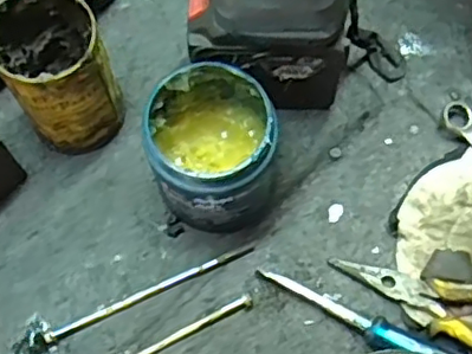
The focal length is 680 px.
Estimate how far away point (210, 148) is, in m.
0.45
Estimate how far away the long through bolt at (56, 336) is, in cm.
51.4
